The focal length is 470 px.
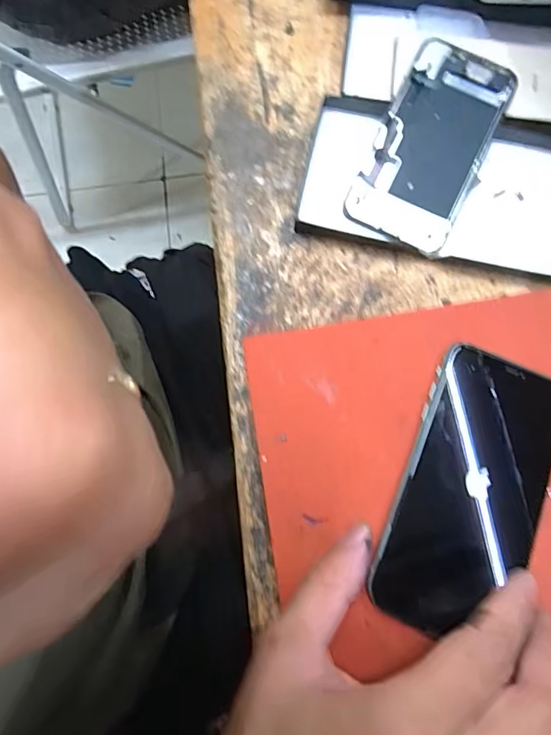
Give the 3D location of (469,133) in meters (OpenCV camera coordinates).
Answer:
(0.130, -0.157, 0.288)

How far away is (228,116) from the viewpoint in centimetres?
31.6

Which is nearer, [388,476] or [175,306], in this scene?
[388,476]

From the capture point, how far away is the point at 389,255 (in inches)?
11.75

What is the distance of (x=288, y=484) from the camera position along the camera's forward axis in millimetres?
281

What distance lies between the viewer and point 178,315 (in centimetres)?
48.0

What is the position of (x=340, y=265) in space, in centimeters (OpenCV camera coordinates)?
(4.2, -6.8, 29.9)

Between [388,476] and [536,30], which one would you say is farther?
[536,30]

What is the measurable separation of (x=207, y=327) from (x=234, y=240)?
185mm

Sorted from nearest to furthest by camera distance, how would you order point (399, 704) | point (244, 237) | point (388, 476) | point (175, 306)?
point (399, 704)
point (388, 476)
point (244, 237)
point (175, 306)

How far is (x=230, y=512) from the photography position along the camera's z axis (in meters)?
0.423

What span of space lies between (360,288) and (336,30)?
208 millimetres

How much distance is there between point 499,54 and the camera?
0.300m

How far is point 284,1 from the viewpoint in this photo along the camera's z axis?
0.330m

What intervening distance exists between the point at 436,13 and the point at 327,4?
0.085 meters

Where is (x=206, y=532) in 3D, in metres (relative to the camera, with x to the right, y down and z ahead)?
(-0.055, 0.128, 0.420)

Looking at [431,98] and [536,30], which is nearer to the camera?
[431,98]

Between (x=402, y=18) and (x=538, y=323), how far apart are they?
250mm

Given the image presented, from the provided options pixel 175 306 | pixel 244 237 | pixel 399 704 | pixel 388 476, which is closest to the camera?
pixel 399 704

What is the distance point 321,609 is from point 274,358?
0.415 feet

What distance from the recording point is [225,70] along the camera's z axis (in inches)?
12.69

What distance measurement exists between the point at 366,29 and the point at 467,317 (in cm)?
23.2

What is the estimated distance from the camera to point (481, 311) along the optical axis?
28.8cm
